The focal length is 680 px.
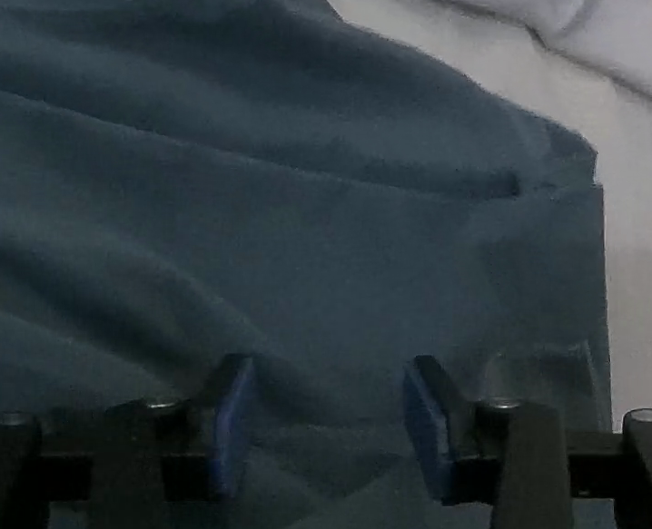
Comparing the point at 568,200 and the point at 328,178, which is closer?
the point at 328,178

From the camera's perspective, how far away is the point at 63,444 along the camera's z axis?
87mm

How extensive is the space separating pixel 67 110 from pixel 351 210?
8.6 centimetres

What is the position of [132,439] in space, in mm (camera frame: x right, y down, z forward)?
(-26, 24, 89)

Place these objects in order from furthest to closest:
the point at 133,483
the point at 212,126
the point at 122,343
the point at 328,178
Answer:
1. the point at 328,178
2. the point at 212,126
3. the point at 122,343
4. the point at 133,483

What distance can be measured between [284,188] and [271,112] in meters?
0.022

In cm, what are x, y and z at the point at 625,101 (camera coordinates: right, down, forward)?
(16.2, -8.6, 33.4)

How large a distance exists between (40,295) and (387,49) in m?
0.134

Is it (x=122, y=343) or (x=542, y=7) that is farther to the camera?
(x=542, y=7)

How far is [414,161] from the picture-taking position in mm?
208

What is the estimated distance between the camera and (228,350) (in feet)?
0.510

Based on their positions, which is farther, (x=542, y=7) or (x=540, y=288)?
(x=542, y=7)

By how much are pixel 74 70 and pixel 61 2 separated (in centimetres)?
1.8

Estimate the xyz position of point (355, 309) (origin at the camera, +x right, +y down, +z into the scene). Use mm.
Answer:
(8, 13, 188)

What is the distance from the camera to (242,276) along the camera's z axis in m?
0.171

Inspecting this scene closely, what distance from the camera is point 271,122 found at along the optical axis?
0.598 ft

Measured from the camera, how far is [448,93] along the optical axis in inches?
8.76

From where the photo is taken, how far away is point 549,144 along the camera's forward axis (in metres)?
0.240

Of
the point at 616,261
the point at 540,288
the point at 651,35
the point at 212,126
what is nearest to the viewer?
the point at 212,126

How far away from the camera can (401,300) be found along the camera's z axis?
0.197 metres

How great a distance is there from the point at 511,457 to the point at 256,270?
10.3 cm

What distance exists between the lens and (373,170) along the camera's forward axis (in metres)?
0.200

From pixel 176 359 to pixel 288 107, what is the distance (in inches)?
3.20
